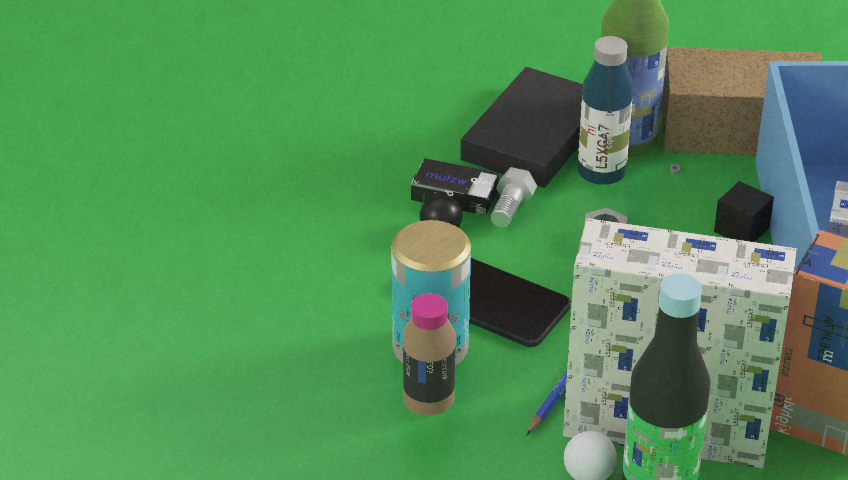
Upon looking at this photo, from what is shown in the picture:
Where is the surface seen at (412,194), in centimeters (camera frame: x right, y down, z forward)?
(-1.1, -4.3, 191.2)

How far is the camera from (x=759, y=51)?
198.7 centimetres

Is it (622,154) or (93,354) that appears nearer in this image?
(93,354)

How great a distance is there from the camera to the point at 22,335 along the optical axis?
1771 mm

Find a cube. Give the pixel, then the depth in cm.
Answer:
(743, 213), 184.6 cm

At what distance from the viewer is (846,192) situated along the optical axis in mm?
1817

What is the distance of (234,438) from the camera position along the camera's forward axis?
1674mm

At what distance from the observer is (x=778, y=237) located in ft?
6.045

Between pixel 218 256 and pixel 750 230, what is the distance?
1.605 feet

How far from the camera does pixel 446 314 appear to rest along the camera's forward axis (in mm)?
1645

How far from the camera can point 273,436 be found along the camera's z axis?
1.676m

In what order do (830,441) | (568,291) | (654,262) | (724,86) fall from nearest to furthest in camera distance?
(654,262) < (830,441) < (568,291) < (724,86)

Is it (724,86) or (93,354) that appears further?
(724,86)

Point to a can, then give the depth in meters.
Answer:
(431,271), 1.657 meters

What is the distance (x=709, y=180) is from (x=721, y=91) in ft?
0.283

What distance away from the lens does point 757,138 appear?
1.959 meters

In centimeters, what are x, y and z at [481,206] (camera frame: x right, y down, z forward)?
(5.4, -3.1, 189.4)

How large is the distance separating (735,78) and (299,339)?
0.511m

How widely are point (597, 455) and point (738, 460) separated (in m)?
0.126
